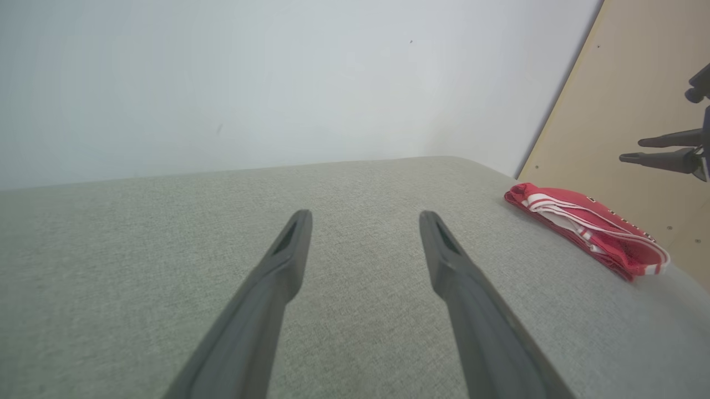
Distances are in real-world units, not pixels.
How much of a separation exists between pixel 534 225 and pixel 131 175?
1.869 ft

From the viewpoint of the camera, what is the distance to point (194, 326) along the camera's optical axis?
12.7 cm

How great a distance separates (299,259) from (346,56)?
51.9 cm

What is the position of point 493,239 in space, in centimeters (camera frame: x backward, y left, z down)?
(-27.2, -14.1, 3.0)

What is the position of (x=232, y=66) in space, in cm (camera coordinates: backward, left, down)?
(-40.0, 19.1, -22.0)

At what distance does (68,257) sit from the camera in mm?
143

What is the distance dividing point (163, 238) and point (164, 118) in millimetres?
298

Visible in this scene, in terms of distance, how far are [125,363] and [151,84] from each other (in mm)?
388

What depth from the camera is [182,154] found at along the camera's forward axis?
0.41 meters

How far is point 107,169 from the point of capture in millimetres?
364

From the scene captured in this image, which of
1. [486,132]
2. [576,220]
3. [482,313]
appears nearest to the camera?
[482,313]

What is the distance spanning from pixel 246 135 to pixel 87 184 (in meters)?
0.27

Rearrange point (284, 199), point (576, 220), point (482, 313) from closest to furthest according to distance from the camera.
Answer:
point (482, 313), point (284, 199), point (576, 220)

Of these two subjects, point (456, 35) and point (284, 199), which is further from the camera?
point (456, 35)

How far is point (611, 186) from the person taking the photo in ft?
2.73

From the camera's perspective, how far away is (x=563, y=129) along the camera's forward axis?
909mm

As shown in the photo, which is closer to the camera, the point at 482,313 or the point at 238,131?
the point at 482,313

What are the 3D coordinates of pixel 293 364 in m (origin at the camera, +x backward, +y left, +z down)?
(-0.123, 0.030, 0.073)

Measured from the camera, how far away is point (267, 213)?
226 mm

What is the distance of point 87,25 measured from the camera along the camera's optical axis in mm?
288

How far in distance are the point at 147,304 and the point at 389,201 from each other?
22.7 centimetres

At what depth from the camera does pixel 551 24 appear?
78.3 cm

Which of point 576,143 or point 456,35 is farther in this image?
point 576,143
